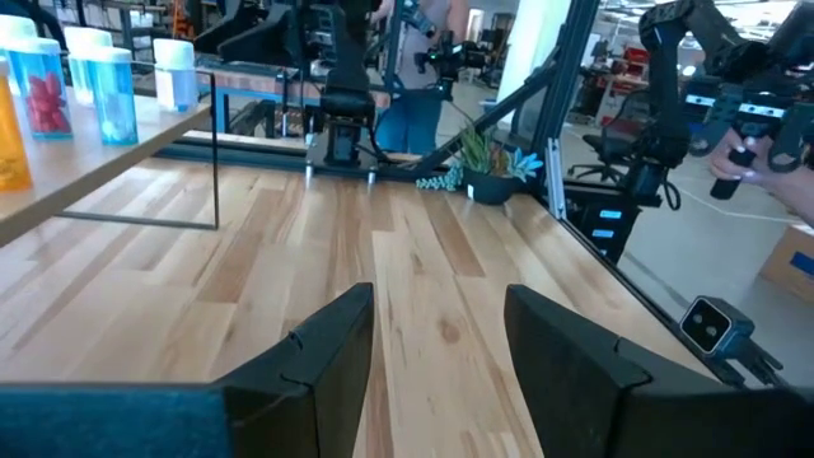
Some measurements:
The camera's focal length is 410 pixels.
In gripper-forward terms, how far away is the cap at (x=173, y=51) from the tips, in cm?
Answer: 30.9 centimeters
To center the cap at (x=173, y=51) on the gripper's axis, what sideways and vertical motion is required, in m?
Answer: 0.227 meters to the left and 0.084 meters up
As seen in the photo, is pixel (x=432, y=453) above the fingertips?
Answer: no
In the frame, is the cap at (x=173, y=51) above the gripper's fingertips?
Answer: yes
